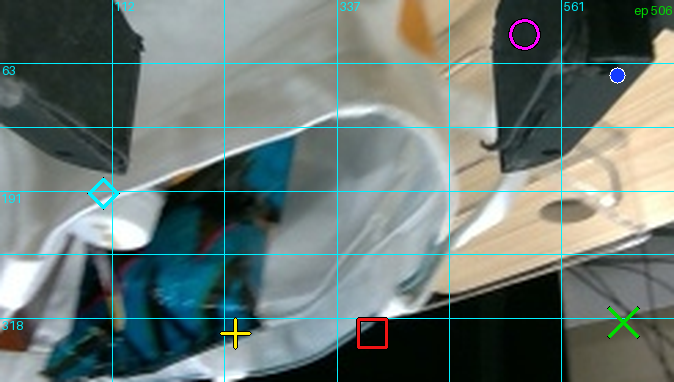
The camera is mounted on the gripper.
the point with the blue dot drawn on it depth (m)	0.069
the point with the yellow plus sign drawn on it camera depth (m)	0.246
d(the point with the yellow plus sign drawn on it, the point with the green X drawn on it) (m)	1.729
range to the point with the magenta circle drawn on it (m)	0.082
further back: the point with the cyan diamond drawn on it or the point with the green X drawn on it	point with the green X drawn on it
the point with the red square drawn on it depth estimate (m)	1.440
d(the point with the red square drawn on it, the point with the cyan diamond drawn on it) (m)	1.319
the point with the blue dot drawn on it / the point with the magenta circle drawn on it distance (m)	0.017
